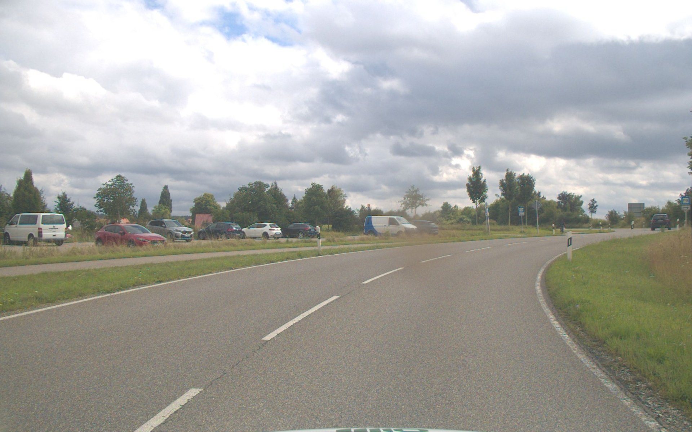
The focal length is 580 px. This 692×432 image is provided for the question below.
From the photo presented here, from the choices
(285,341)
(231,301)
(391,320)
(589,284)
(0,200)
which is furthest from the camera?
(0,200)

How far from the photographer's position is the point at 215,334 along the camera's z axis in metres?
7.23

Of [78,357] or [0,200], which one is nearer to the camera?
[78,357]

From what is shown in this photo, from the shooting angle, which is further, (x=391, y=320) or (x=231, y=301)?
(x=231, y=301)

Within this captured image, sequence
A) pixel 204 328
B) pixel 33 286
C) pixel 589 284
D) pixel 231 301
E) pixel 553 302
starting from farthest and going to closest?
pixel 589 284
pixel 33 286
pixel 553 302
pixel 231 301
pixel 204 328

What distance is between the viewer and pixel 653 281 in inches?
571

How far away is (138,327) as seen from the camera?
7.64 metres

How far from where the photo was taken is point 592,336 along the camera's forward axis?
25.6 ft

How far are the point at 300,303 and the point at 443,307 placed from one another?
240 cm

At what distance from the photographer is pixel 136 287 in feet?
37.1

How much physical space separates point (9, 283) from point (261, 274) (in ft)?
17.7

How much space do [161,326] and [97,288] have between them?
3933mm

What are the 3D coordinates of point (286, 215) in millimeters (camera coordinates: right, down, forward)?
(-7980, 329, 70896)

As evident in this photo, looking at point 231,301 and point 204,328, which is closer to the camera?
point 204,328

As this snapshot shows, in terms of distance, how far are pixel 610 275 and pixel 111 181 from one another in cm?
3944

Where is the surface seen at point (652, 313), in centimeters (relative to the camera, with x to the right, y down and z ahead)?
(487, 156, 943)

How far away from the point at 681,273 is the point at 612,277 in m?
1.56

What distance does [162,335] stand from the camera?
704cm

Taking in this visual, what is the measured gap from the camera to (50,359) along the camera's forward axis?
5.85 metres

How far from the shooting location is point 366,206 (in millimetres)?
72478

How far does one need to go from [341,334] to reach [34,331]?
12.3 ft

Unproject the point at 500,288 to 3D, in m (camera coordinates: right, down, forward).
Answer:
(3.13, 1.53, 12.29)

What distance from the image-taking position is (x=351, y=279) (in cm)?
1326
